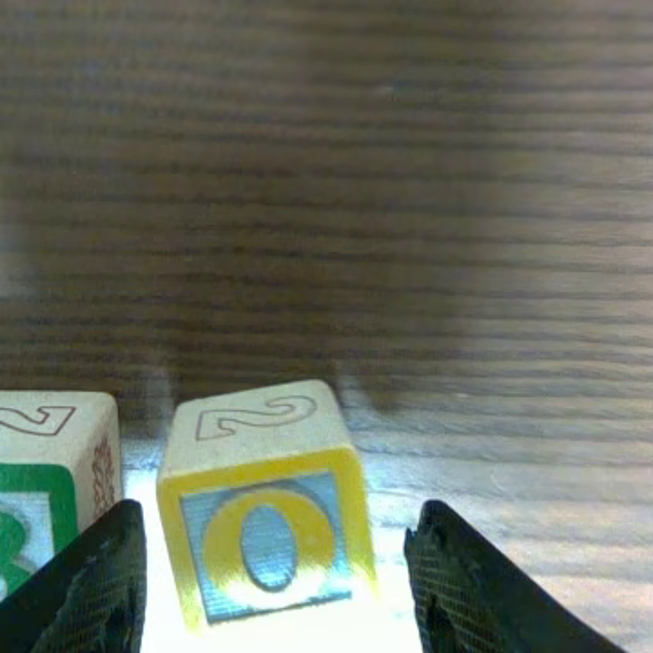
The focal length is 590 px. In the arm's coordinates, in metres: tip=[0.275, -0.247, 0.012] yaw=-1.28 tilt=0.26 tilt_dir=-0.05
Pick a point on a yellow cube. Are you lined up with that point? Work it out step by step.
Yellow cube: pixel (260, 477)
Spot straight below the gripper: (268, 535)
Offset right in the picture ≈ -0.002 m
Offset up in the picture ≈ 0.014 m
Picture right, in the arm's axes = (cos(yaw), sin(yaw)) = (cos(-1.28), sin(-1.28)) = (0.287, -0.958)
Picture up, in the arm's axes = (-sin(yaw), cos(yaw)) = (0.958, 0.287)
Move = offset right × picture right + offset up × picture up = -0.002 × (0.287, -0.958) + 0.014 × (0.958, 0.287) = (0.013, 0.006) m
Goal = tip + move = (0.275, -0.247) + (0.013, 0.006) = (0.288, -0.241) m
Distance to move = √(0.013² + 0.006²) = 0.014 m
Lined up (within 0.02 m)? 0.014 < 0.02, so yes
